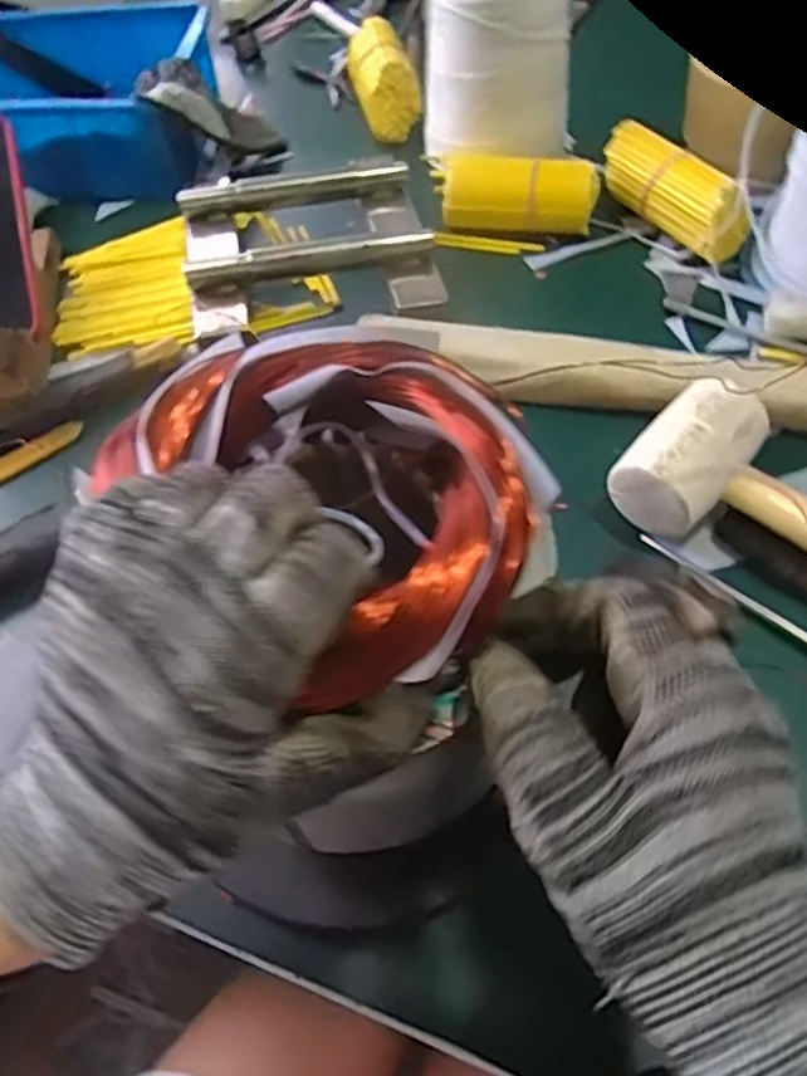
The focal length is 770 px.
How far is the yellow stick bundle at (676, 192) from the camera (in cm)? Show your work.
Endpoints: (604, 147), (747, 238)
Actual size ≈ 12.9 cm
Size in the image = sqrt((747 - 604)^2 + (238 - 147)^2) = 169 px
Depth = focal length * actual size / size in the image = 770 * 12.9 / 169 = 58.8 cm
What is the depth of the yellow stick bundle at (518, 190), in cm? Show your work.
Endpoints: (439, 190), (598, 198)
Actual size ≈ 12.5 cm
Size in the image = sqrt((598 - 439)^2 + (198 - 190)^2) = 159 px
Depth = focal length * actual size / size in the image = 770 * 12.5 / 159 = 60.5 cm
